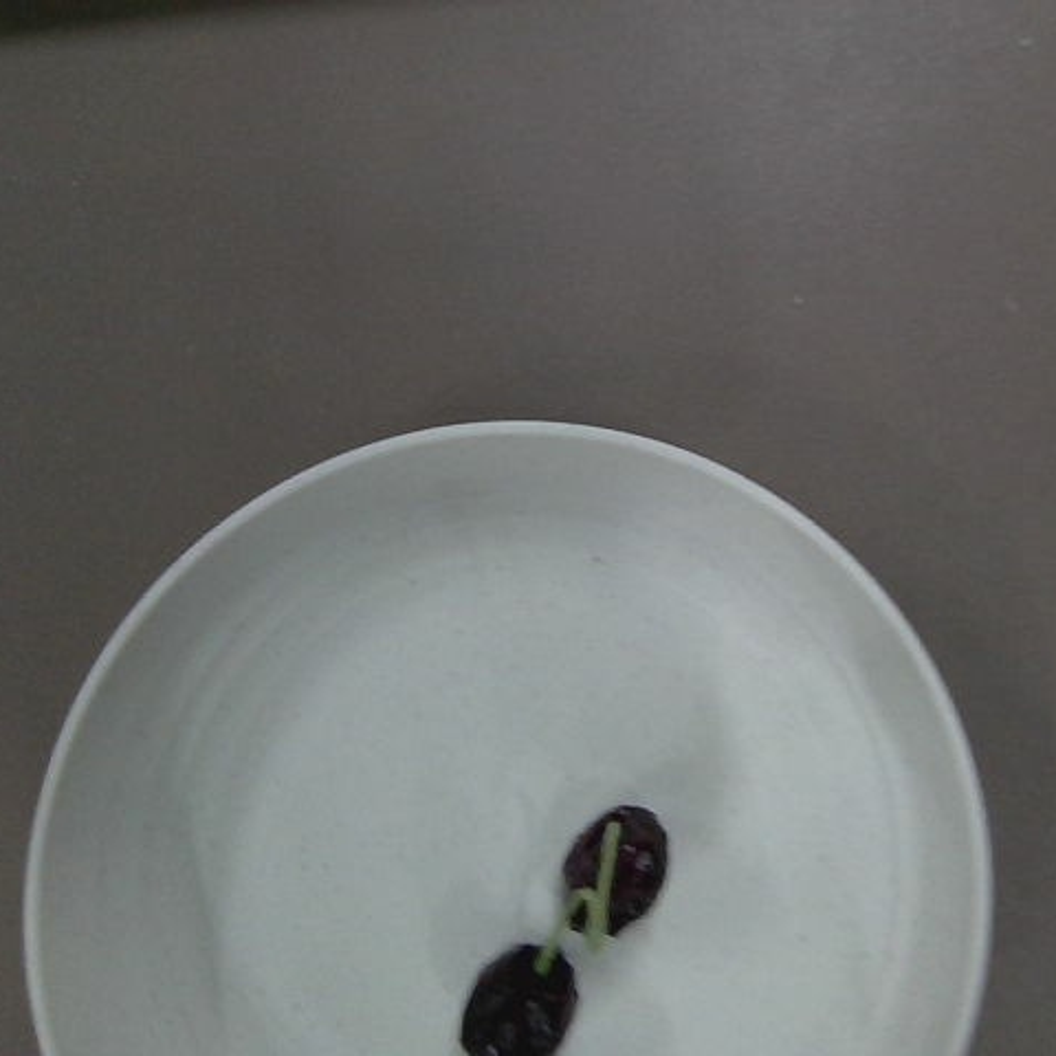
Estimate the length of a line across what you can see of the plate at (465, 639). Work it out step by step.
Real span ~ 18.4 cm
Opposite edges: (62, 739), (962, 739)
Span in the image = 962 - 62 = 900 px
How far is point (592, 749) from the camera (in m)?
0.235
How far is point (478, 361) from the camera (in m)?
0.247
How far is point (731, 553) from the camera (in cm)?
22.9
